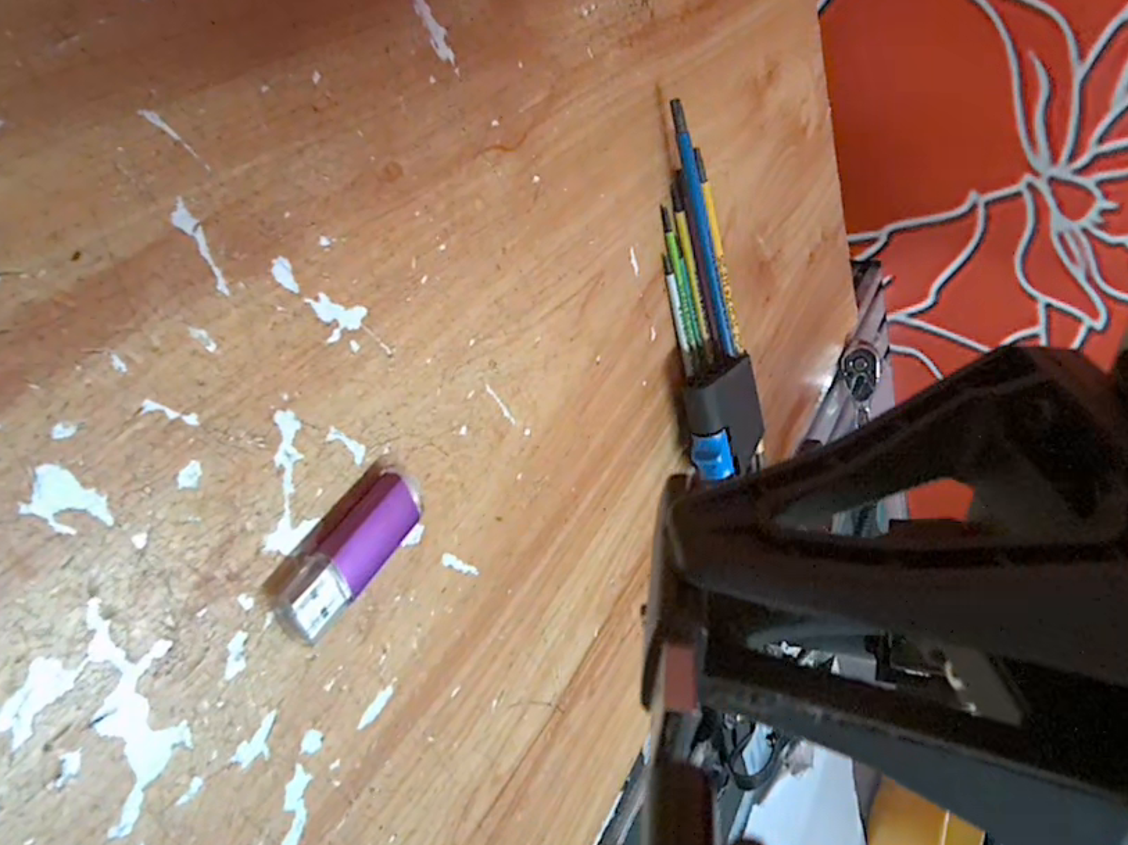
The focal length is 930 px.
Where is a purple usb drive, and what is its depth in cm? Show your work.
Position in the image: (372, 521)
Edge pixels: (287, 623), (404, 480)
Apparent span = √((404 − 287)² + (623 − 480)²) = 185 px
Physical span ≈ 4.7 cm
Distance from the camera = focal length × physical span ÷ apparent span = 930 × 4.7 ÷ 185 = 23.6 cm
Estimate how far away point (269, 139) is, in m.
0.231
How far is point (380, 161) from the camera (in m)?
0.265
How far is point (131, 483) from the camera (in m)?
0.201
